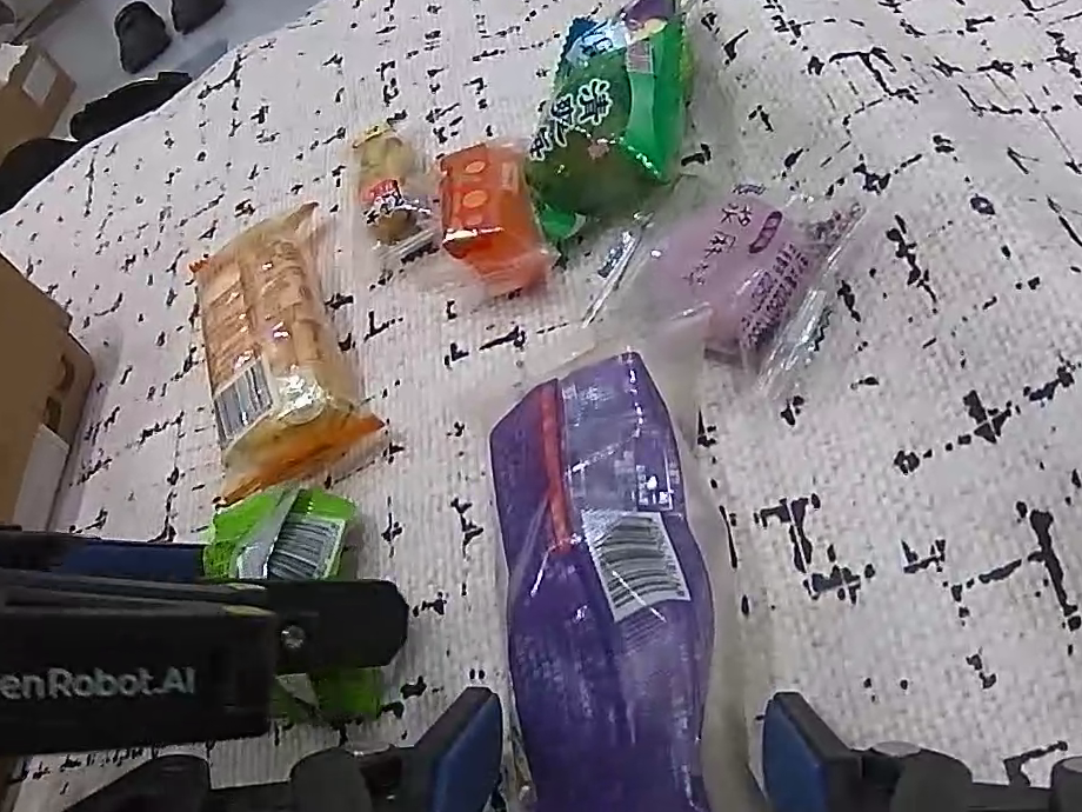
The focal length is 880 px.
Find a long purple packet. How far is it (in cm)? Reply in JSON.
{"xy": [608, 594], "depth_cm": 13.5}
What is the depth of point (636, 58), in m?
0.207
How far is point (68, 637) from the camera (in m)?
0.094
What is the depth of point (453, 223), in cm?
21.9
